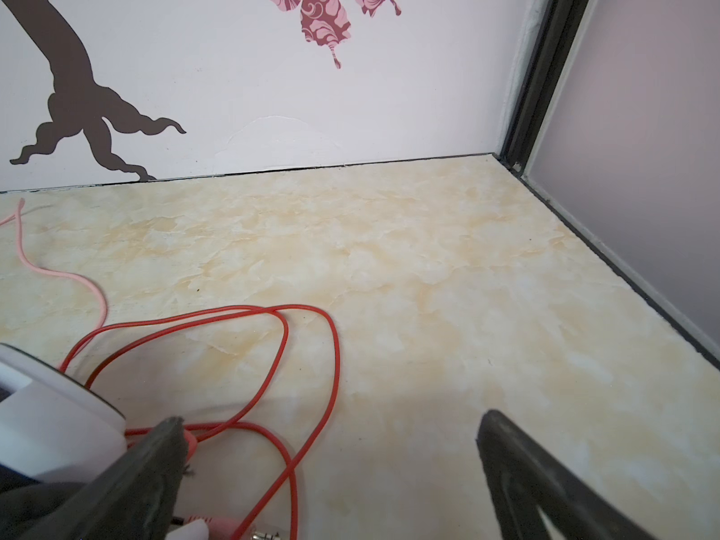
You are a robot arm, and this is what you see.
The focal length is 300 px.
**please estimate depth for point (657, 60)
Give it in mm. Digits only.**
303

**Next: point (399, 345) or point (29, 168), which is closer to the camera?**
point (399, 345)

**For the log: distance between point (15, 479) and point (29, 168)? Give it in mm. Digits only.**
520

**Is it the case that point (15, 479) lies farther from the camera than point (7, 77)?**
No

